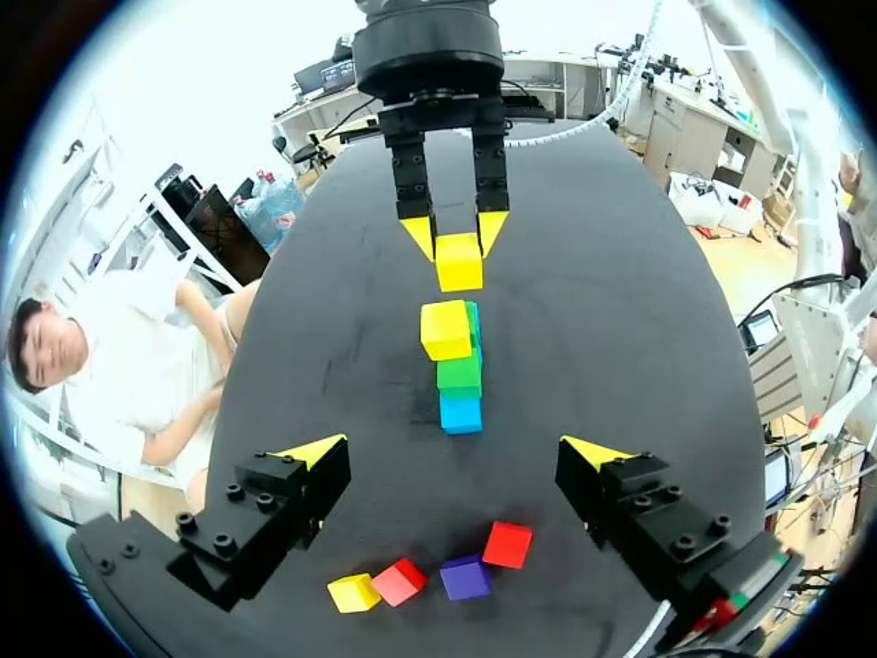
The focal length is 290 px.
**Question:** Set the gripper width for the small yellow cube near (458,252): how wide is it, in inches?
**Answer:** Somewhere near 1.2 in.

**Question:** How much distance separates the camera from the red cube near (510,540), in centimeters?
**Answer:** About 16.5 cm from the camera.

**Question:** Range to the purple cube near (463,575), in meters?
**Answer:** Close to 0.156 m.

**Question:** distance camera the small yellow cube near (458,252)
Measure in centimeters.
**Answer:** Approximately 19.2 cm.

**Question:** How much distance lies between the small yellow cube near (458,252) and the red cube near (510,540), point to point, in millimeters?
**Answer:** Best guess: 208 mm.

